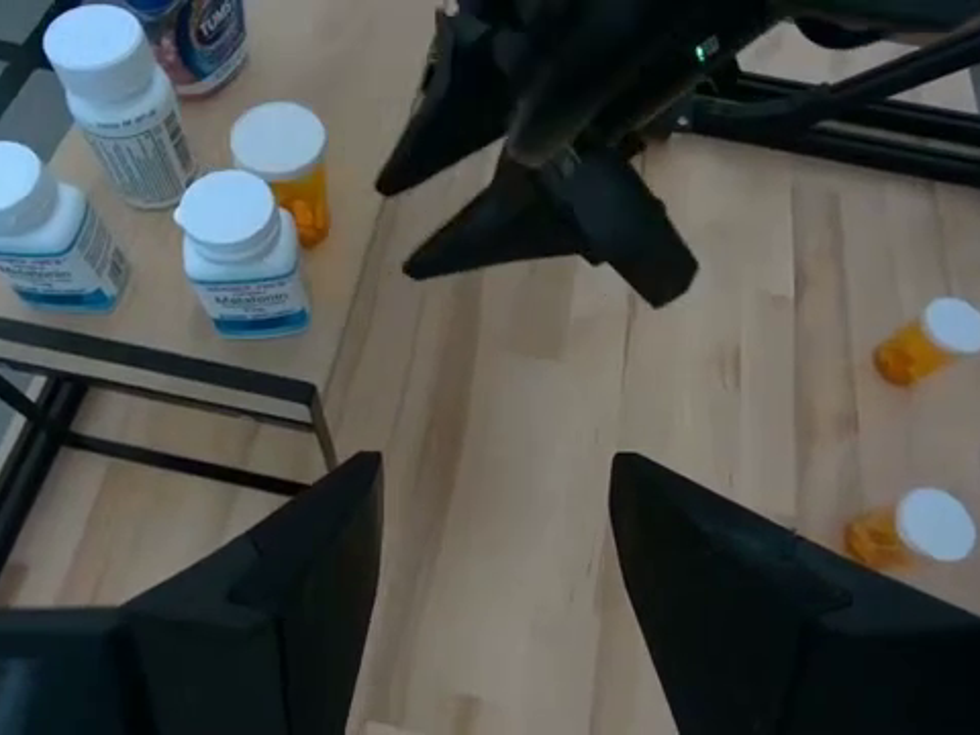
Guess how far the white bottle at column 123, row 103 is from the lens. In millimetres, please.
Approximately 311 mm.
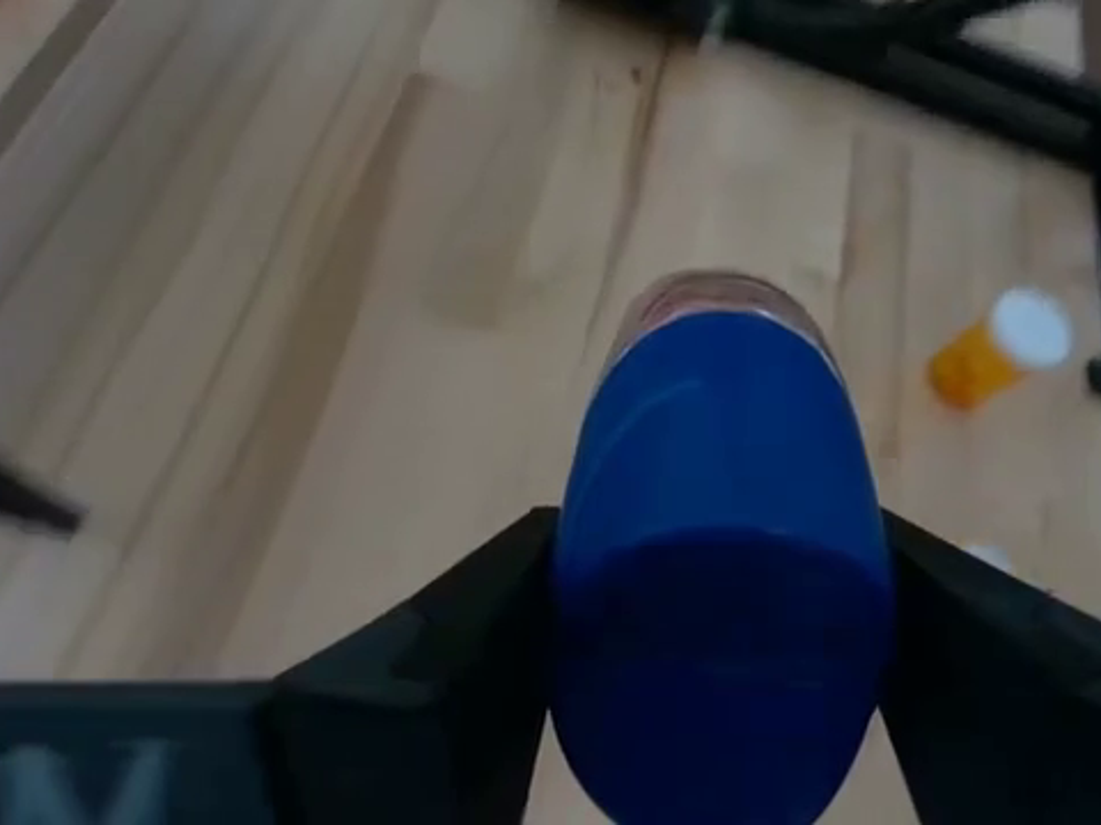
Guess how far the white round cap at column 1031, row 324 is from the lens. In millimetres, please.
Approximately 392 mm.
